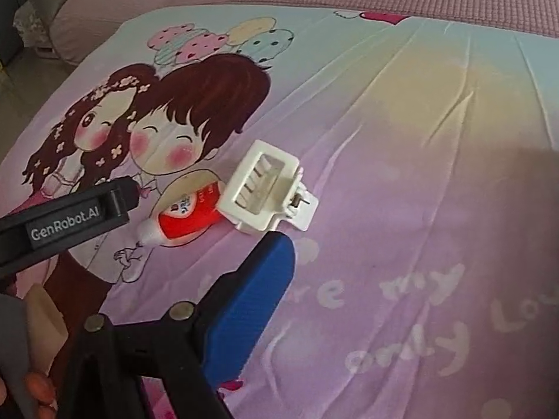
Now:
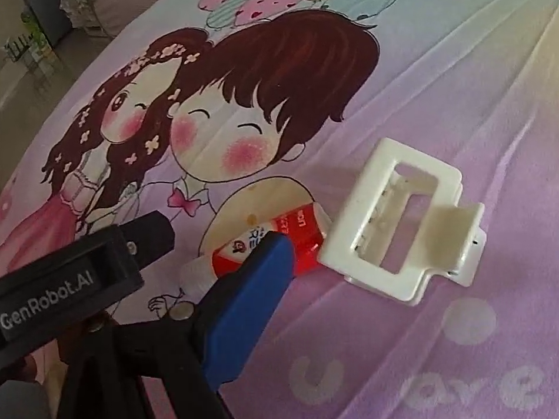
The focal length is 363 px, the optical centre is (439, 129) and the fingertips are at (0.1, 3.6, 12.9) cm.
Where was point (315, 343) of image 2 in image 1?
[216, 266]
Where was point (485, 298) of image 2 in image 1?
[314, 238]
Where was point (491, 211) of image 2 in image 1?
[322, 186]
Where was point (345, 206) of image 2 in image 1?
[231, 179]
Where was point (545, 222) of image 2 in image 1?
[356, 193]
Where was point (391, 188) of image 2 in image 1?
[265, 173]
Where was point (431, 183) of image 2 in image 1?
[282, 166]
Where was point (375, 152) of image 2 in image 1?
[250, 148]
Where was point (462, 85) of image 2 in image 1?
[319, 107]
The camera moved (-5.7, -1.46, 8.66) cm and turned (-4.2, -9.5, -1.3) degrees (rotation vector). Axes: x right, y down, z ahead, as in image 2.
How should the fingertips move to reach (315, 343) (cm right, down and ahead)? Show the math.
Match in image 1: (216, 266)
Lens distortion: noticeable, but triangulation still works here
Without the rotation = (216, 266) rotated by (4.2, 9.5, 1.3) degrees = (293, 223)
Shift in y = 223 - 343 = -120 px
Pixels from centre = 223 - 129 = 94 px
Depth = (focal length × move down - pixels from centre × move ahead) / shift = (363 × (-1.46) - 94 × 8.66) / (-120) = (-529.98 - 814.04) / (-120) = -1344.02 / (-120) = 11.2 cm
Right of the camera ≈ -4.6 cm
Down from the camera ≈ 7.9 cm
Offset = (right, down, depth) - fingertips = (-4.6, 7.9, 11.2) - (0.1, 3.6, 12.9) = (-4.7, 4.3, -1.7) cm
Is that point where the fingertips would close? no
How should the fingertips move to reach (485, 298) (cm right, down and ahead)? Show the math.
Match in image 1: (314, 238)
Lens distortion: too large to triangulate
Estimated depth ≈ 11.9 cm
Right of the camera ≈ 1.6 cm
Down from the camera ≈ 6.0 cm
Offset = (right, down, depth) - fingertips = (1.6, 6.0, 11.9) - (0.1, 3.6, 12.9) = (1.5, 2.4, -1.0) cm
Is that point where the fingertips would close? no
